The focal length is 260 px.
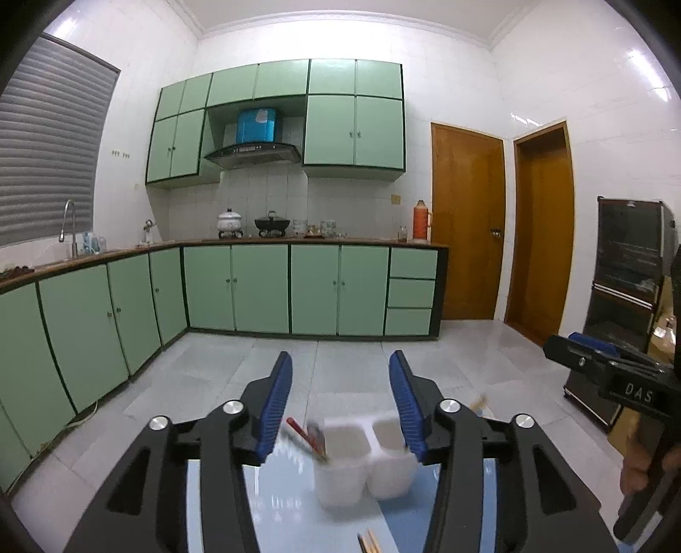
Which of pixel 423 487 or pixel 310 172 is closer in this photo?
pixel 423 487

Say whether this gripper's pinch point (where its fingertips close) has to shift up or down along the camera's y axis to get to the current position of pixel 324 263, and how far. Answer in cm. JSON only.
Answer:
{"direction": "up", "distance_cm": 22.4}

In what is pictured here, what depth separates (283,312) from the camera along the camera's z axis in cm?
196.8

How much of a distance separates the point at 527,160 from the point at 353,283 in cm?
235.3

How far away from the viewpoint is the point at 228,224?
1.998m

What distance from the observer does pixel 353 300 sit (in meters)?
1.945

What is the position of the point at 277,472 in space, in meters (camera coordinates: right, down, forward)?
(-0.100, 0.289, 0.330)

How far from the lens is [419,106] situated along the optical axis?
205.6 cm

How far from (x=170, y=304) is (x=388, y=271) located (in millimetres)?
1691

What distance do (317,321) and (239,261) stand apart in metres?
0.753

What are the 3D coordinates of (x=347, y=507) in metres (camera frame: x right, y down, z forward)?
(0.011, 0.308, 0.274)

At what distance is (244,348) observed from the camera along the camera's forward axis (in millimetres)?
1821

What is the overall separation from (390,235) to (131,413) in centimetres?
241.2

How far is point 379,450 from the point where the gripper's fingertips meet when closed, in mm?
208

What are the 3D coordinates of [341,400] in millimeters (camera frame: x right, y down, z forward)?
(4, 586, 1298)

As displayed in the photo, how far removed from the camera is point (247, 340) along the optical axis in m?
1.940

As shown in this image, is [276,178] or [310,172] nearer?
[310,172]

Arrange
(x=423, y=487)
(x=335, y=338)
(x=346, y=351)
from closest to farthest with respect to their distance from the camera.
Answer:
(x=423, y=487) → (x=346, y=351) → (x=335, y=338)

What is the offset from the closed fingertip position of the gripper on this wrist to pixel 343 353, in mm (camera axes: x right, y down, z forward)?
(24, 422, 1688)

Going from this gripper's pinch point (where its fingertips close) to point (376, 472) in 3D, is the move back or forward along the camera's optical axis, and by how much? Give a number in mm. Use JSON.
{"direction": "forward", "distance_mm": 136}

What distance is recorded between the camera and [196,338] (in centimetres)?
188.5

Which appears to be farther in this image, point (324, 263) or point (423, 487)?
point (324, 263)

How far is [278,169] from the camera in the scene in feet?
7.249

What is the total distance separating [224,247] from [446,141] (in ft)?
7.468

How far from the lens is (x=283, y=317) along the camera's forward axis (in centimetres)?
197.9

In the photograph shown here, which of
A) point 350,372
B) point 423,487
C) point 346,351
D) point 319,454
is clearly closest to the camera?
point 319,454

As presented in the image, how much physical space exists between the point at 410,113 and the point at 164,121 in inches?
93.58
